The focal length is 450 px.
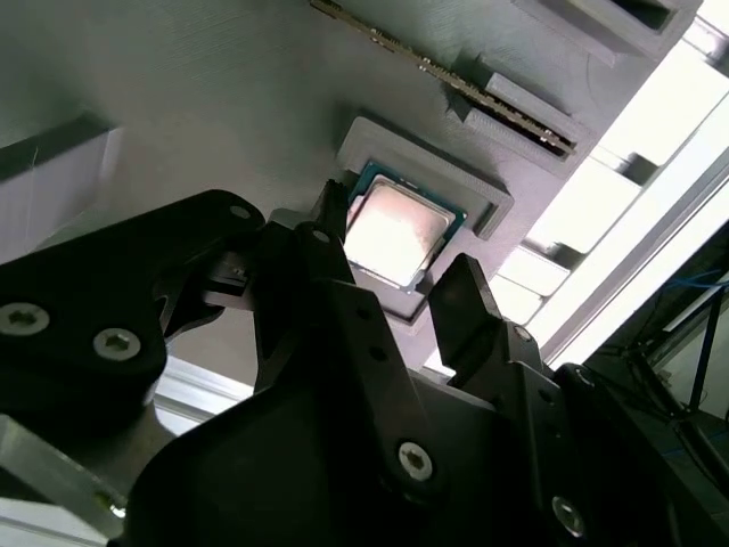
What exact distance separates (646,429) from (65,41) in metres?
1.75

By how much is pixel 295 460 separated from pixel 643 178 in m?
0.16

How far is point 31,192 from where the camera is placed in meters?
0.12

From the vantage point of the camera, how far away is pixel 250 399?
74mm

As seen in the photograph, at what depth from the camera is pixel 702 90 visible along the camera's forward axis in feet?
0.47

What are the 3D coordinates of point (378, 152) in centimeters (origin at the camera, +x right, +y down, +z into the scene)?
(0.5, -3.7, 14.0)

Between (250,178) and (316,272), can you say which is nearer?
(316,272)

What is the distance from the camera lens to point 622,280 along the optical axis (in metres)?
0.18

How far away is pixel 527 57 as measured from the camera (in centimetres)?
13.5

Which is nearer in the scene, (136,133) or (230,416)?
(230,416)

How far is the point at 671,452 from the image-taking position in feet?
4.98

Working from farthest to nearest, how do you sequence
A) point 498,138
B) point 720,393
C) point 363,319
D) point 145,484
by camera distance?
point 720,393, point 498,138, point 363,319, point 145,484

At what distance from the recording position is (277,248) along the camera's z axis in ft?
0.38

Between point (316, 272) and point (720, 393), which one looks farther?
point (720, 393)

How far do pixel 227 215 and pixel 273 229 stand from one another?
1.4cm

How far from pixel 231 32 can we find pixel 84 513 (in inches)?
5.00

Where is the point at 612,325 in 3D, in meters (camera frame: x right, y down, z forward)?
(0.107, 0.024, 0.193)

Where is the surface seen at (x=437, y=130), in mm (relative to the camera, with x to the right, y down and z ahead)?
(24, -45, 147)

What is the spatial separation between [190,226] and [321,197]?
5.3 centimetres

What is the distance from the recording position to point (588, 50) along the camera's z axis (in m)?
0.13

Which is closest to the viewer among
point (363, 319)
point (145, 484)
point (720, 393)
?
point (145, 484)

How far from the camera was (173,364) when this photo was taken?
213mm

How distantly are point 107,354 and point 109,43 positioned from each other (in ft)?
0.38
